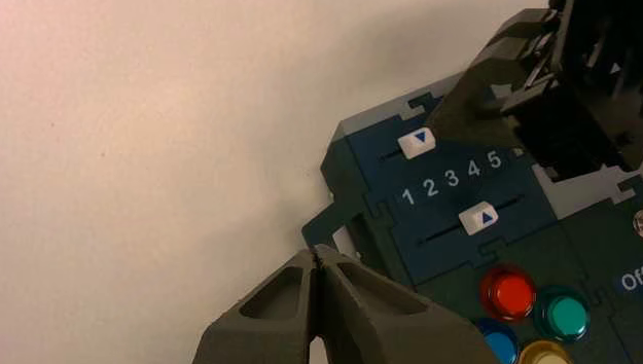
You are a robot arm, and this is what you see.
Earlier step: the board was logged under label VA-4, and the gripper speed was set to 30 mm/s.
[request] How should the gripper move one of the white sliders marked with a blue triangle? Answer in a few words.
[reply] Push it gently along its slot.
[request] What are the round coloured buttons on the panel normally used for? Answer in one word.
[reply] Pressing
[request] Which is further off, pixel column 199, row 150 or the knob located at column 417, row 143?
[reply] pixel column 199, row 150
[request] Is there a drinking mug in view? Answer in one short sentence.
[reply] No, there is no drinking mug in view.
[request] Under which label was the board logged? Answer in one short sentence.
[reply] The board was logged under label VA-4.
[request] Taking depth into account, what's the distance between the knob located at column 417, row 143 and pixel column 592, row 159? In m, please. Just the number.
[reply] 0.121
